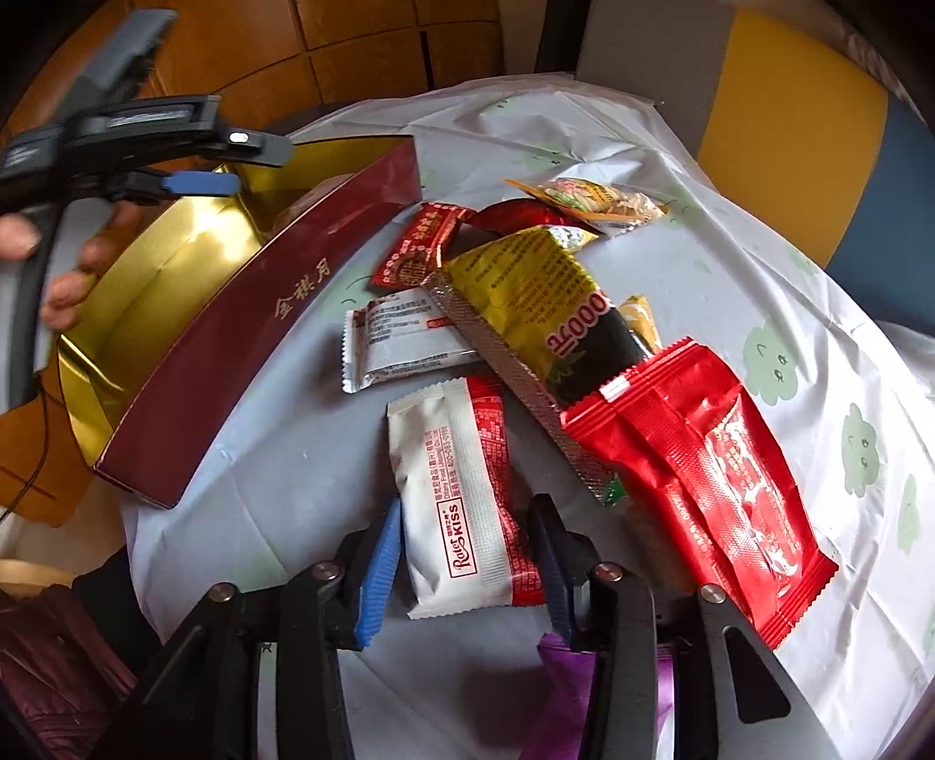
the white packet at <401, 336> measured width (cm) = 5
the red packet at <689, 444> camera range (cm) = 9
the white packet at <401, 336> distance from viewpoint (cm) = 15
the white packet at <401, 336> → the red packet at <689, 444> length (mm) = 117
